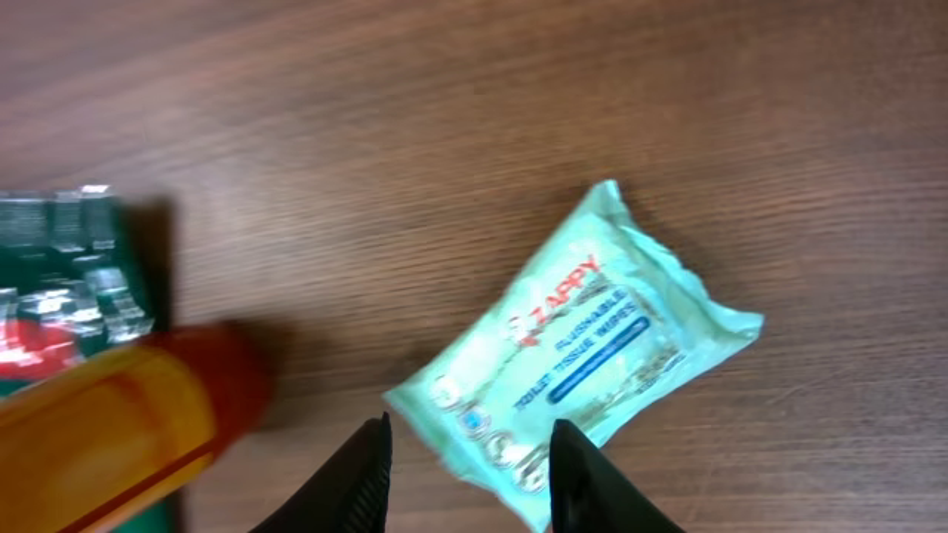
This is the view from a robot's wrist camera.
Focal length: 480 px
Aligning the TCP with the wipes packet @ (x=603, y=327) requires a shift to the right.
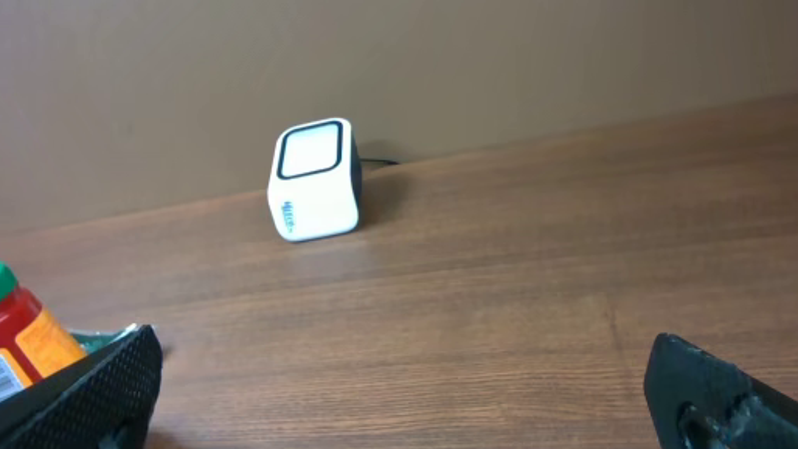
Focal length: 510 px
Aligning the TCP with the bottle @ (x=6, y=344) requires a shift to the left.
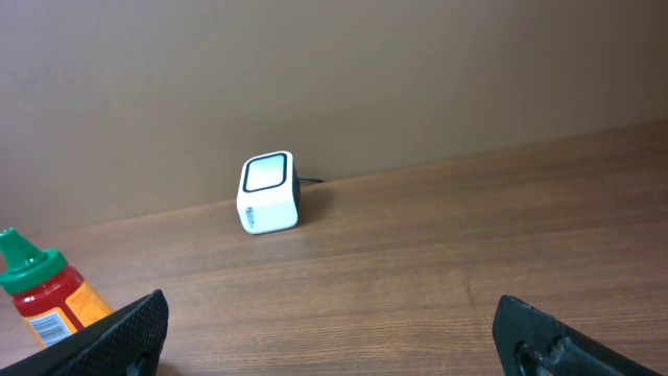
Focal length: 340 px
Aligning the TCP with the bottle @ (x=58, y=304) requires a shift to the left.
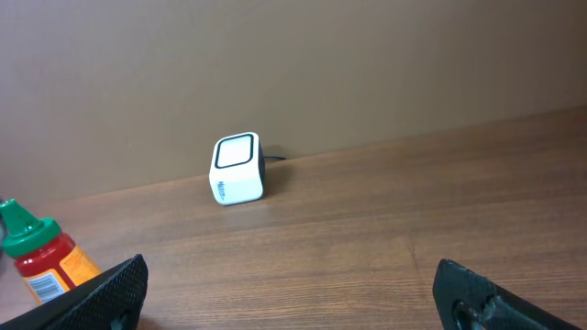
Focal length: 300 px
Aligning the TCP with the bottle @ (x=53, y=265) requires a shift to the left.
